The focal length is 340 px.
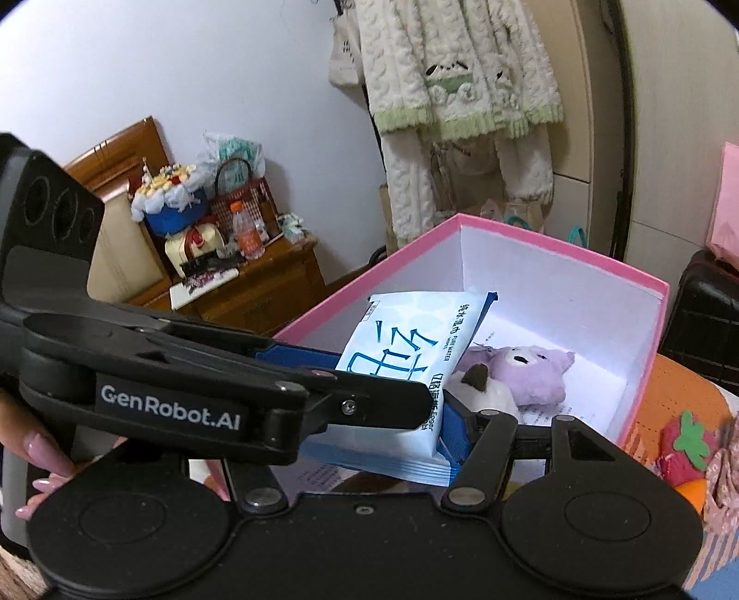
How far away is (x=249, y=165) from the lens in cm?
102.3

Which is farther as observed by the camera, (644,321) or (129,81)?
(129,81)

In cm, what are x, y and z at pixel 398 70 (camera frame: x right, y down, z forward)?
(7.4, -52.6, 58.3)

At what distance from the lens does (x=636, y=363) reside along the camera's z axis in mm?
210

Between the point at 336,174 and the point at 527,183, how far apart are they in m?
0.741

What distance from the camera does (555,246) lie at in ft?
0.803

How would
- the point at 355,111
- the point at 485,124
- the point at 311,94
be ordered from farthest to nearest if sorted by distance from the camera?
the point at 355,111, the point at 311,94, the point at 485,124

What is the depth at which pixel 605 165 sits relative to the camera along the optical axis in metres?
0.818

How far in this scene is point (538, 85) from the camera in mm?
665

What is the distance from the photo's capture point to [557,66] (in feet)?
2.232

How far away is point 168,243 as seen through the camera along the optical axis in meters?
0.948

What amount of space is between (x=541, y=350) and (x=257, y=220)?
2.948 ft

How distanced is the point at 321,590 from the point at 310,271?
3.364ft

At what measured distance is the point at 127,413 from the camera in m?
0.064

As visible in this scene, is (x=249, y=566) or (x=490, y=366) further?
(x=490, y=366)

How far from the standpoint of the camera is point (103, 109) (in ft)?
2.424

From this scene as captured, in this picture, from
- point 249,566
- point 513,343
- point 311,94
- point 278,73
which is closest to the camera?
point 249,566

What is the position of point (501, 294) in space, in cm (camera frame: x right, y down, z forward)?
(13.7, -2.6, 32.3)

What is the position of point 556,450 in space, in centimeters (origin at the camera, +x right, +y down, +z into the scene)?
(4.5, 3.1, 6.8)

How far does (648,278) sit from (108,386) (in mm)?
297

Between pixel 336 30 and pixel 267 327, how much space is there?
1093 millimetres

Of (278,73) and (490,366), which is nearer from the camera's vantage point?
(490,366)

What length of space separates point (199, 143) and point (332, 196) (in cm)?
58.1
